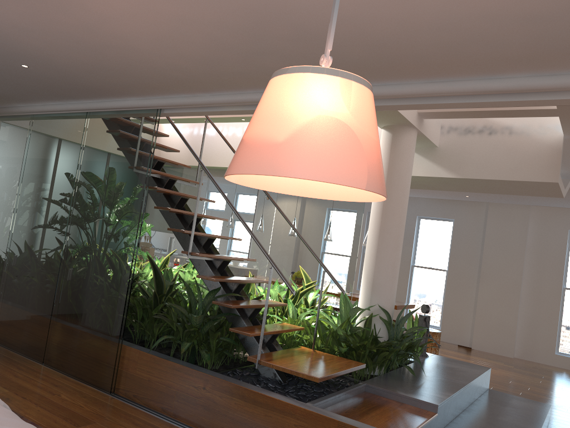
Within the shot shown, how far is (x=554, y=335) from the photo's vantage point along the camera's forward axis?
8.41m

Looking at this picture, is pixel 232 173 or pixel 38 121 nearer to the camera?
pixel 232 173

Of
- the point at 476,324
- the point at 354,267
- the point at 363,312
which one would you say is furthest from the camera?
the point at 476,324

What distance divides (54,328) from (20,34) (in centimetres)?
254

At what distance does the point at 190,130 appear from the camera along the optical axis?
7.02 meters

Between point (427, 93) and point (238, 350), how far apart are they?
281 cm

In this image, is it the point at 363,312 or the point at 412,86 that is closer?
the point at 412,86

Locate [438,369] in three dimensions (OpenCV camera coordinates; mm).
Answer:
(1504, 1521, 4842)

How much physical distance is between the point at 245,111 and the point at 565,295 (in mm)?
7354

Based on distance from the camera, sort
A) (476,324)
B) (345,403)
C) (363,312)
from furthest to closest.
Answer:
1. (476,324)
2. (363,312)
3. (345,403)

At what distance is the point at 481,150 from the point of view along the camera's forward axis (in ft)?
15.9

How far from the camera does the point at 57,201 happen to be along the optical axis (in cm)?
455

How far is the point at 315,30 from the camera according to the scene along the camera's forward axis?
2.29m

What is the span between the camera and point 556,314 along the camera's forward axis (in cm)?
843

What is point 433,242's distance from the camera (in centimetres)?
982

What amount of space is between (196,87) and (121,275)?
1.62m

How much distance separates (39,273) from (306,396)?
109 inches

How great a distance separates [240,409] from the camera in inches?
128

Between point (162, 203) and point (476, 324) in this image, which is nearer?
point (162, 203)

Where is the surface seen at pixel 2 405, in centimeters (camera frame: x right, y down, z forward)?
(-116, 79, 203)

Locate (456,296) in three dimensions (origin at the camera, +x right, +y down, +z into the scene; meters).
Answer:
(3.25, 1.56, 9.34)

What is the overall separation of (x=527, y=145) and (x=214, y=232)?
3.96m

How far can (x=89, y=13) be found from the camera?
8.11 ft
